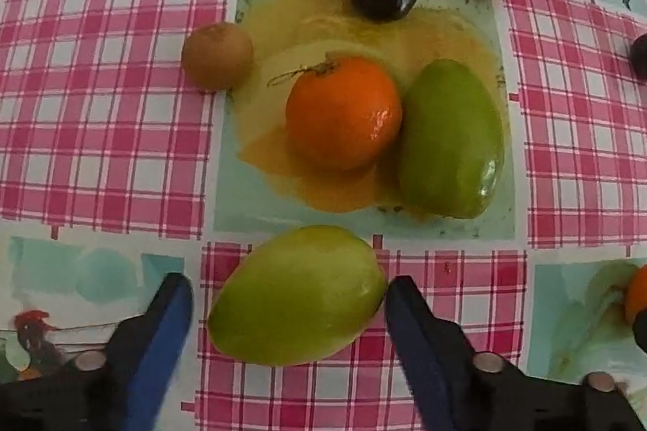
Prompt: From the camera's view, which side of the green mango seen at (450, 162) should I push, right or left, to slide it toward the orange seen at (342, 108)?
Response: right

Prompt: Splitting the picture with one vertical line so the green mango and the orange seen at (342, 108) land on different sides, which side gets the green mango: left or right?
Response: right

